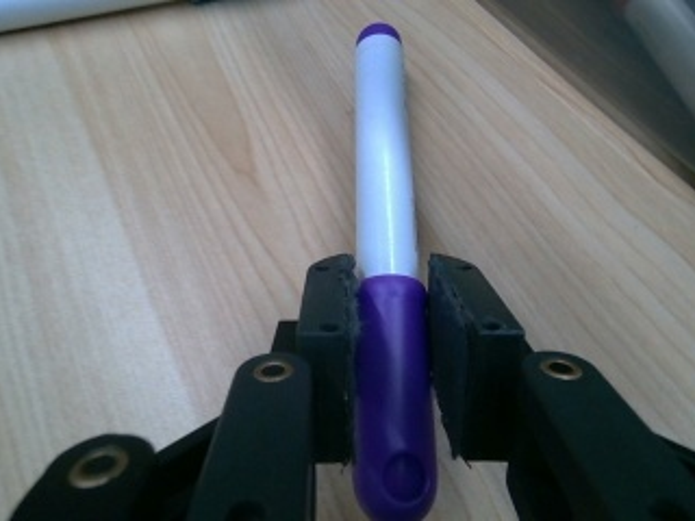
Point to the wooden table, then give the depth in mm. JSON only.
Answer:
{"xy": [55, 270], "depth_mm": 128}

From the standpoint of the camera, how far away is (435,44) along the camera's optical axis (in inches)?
6.56

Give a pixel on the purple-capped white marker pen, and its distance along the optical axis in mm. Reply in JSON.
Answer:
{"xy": [385, 196], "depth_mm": 106}

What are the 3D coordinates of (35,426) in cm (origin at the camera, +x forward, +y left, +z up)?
(11.1, 7.3, -3.9)

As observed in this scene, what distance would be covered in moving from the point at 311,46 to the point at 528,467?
0.15m

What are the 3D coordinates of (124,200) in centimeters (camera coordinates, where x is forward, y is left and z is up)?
(13.8, 6.5, 1.7)

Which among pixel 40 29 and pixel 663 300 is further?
pixel 40 29

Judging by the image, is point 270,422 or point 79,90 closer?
point 270,422

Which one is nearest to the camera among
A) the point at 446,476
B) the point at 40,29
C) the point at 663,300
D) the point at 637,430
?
the point at 637,430

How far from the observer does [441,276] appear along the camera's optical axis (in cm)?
8.7

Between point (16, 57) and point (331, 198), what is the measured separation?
0.12 meters

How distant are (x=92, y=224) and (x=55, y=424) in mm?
54

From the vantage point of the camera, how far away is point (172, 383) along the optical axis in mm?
115

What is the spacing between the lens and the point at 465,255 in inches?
5.14

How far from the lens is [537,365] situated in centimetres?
6.6

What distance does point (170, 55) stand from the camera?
0.538 feet

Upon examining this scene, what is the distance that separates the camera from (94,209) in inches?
5.39

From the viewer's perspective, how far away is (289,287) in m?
0.13

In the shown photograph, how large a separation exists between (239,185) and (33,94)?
8.1cm
